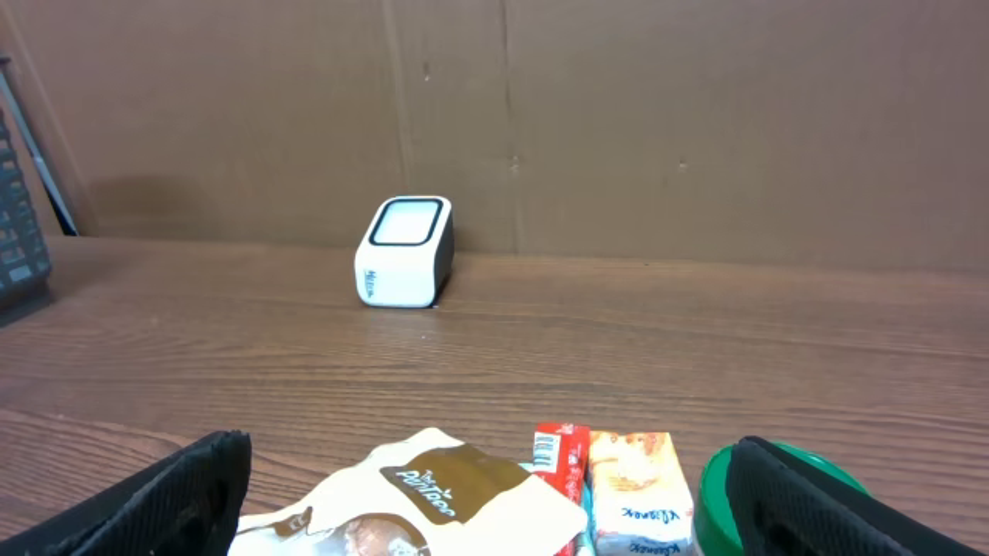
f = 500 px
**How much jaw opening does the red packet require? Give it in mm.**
Something like 30 millimetres.

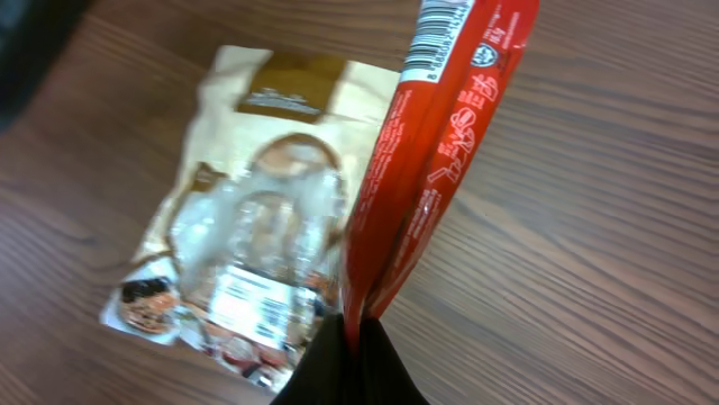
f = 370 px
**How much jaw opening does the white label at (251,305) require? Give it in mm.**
Something like 48 millimetres.

